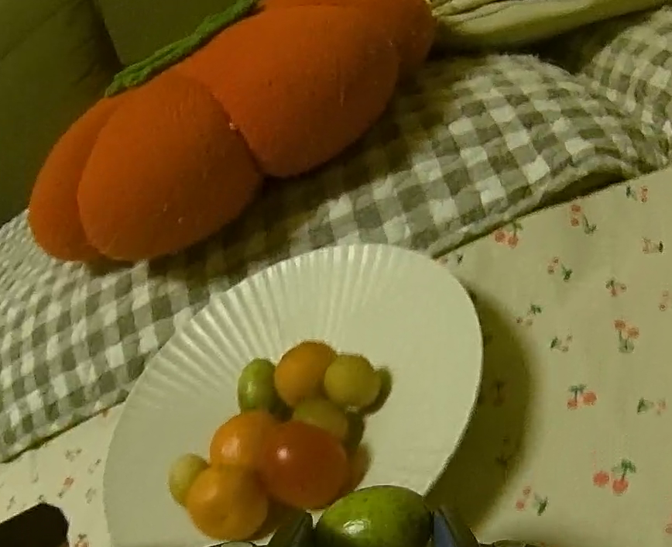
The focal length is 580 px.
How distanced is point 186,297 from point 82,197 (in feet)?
0.33

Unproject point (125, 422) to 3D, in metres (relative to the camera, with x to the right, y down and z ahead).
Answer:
(-0.123, 0.082, 0.313)

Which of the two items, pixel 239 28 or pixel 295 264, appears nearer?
pixel 295 264

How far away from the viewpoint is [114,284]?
41.8cm

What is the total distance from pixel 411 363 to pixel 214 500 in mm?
111

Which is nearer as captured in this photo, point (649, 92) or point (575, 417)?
point (575, 417)

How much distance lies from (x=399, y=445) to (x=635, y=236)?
17.0cm

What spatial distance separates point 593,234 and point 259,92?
210 millimetres

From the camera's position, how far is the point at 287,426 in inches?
9.46

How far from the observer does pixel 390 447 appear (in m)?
0.24

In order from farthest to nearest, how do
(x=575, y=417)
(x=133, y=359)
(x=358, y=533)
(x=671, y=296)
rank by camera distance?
(x=133, y=359) > (x=671, y=296) > (x=575, y=417) > (x=358, y=533)

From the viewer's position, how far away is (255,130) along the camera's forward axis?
0.34 metres

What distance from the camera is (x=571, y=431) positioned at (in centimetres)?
22.4

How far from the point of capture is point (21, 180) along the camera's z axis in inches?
33.86

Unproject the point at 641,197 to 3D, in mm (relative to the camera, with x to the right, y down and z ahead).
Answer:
(167, -48, 288)

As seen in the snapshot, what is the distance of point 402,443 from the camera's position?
23.8 cm

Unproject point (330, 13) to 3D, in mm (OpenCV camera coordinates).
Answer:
(-6, -172, 354)

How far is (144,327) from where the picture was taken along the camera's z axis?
38.9cm

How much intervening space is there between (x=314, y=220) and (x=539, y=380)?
0.18 metres

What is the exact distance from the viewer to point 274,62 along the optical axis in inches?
13.48

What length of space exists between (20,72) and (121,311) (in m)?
0.67

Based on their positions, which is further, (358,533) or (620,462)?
(620,462)

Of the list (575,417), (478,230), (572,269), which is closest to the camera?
(575,417)
